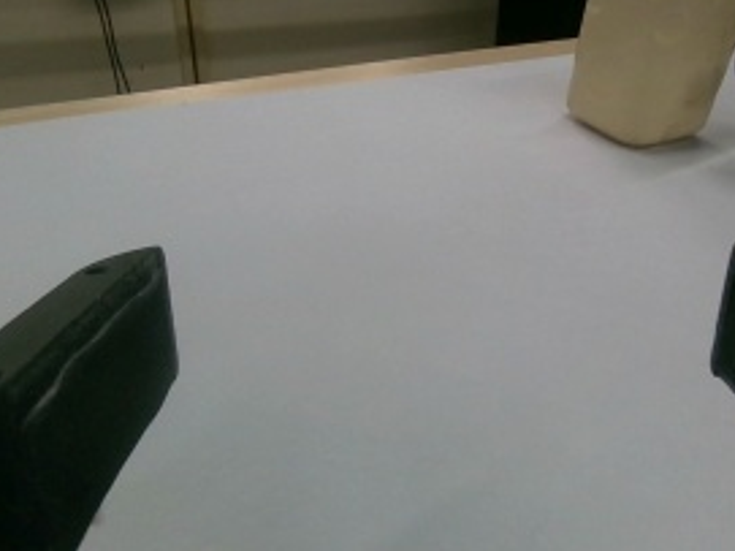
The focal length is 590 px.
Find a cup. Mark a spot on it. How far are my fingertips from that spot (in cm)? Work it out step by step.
Where the fingertips would meet: at (436, 270), depth ≈ 11.4 cm
Cup: at (665, 6), depth ≈ 35.5 cm
Ahead = object depth - fingertip depth = 35.5 - 11.4 = 24.1 cm
Right of the fingertips ≈ 16.0 cm
Down from the fingertips ≈ -14.4 cm
Total distance = √(ahead² + right² + down²) = √(24.1² + 16.0² + (-14.4)²) = 32.3 cm
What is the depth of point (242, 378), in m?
0.218
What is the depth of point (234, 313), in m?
0.247
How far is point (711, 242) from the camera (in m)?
0.313
